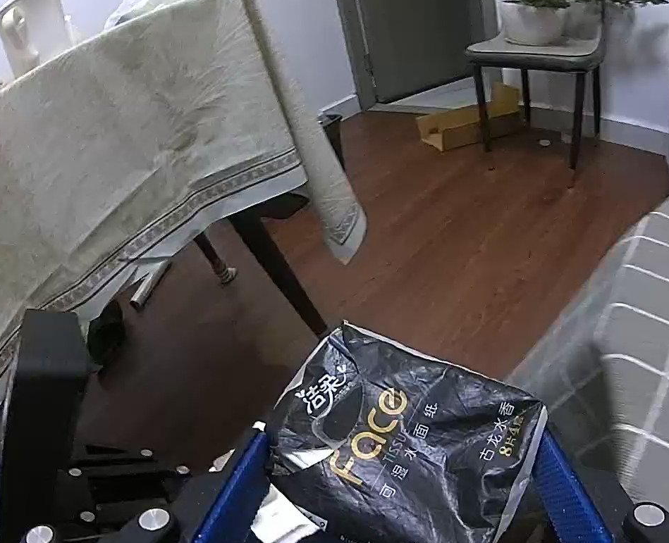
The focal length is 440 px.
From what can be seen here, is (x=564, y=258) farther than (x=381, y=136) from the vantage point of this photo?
No

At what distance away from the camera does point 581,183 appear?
1.198 meters

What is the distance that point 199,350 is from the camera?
1.050 m

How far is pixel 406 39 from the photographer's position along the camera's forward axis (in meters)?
2.215

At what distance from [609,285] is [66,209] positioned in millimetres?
486

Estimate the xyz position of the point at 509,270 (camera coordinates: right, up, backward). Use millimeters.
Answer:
(415, 6, -974)

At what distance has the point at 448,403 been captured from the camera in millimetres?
108

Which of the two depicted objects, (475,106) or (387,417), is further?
(475,106)

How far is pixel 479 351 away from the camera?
0.813 metres

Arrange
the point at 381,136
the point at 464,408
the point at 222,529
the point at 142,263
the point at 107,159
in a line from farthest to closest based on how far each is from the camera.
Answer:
1. the point at 381,136
2. the point at 142,263
3. the point at 107,159
4. the point at 464,408
5. the point at 222,529

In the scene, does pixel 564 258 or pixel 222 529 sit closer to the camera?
pixel 222 529

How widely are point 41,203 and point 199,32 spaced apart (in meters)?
0.255

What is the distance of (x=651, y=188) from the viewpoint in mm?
1095

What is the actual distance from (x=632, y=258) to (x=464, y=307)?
2.446 ft

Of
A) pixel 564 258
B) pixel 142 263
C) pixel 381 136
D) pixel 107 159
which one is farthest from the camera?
pixel 381 136

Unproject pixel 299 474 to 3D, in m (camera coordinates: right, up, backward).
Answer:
(-0.011, -0.053, -0.106)

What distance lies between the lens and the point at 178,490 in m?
0.193

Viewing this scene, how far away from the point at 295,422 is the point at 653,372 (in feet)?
0.467

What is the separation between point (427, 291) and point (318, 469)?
0.915 metres

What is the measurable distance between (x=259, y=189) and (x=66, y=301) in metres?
0.274

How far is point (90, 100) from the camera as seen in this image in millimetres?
384

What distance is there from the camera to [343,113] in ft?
7.323

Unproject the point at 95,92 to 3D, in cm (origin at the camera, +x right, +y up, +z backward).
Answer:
(-26.1, 19.4, -38.5)
